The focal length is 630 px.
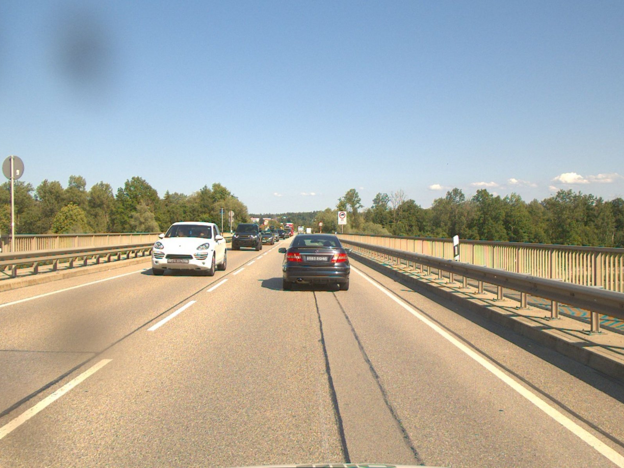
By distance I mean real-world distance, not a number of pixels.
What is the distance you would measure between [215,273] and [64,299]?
778 centimetres

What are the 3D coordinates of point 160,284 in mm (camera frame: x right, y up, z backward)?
(-3924, -1259, -16363)

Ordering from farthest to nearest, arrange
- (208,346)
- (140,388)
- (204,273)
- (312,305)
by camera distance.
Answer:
1. (204,273)
2. (312,305)
3. (208,346)
4. (140,388)

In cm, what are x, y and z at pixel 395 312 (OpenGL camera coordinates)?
(153, -137, -1152)

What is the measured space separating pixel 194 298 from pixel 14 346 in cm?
557

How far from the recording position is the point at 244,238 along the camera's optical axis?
148ft

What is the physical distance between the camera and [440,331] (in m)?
9.37

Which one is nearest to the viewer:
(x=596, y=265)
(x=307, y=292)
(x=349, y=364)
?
(x=349, y=364)

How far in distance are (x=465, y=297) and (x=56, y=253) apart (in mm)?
11623

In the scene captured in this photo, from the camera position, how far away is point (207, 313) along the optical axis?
437 inches

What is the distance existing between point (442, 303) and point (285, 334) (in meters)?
5.00

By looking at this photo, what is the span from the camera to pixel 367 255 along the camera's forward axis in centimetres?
3198

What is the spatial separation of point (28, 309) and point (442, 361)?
302 inches

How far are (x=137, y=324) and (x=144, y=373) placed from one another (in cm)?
344

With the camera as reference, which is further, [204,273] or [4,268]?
[204,273]

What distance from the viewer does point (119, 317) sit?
412 inches

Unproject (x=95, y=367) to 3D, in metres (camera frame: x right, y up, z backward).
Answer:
(-2.33, -1.37, -6.79)

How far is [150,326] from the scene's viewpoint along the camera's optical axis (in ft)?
31.3

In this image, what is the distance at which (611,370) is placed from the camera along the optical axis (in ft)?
22.4

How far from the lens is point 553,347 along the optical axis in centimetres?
822

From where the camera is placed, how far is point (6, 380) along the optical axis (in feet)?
20.0

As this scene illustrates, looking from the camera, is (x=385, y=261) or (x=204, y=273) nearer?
(x=204, y=273)

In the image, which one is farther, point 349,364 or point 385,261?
point 385,261
